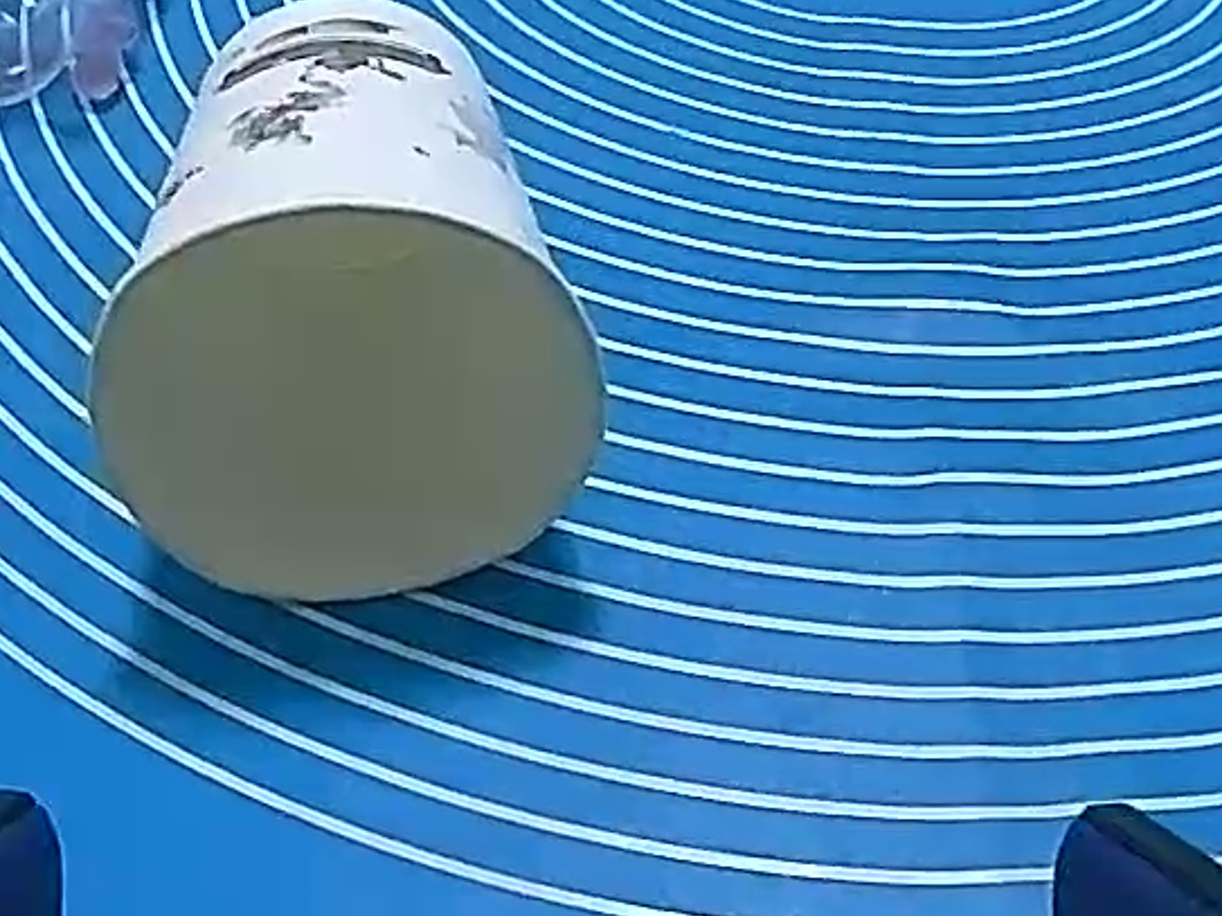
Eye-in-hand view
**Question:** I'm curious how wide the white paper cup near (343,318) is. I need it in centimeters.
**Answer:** 6.2

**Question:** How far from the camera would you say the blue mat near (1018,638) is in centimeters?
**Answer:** 22.7

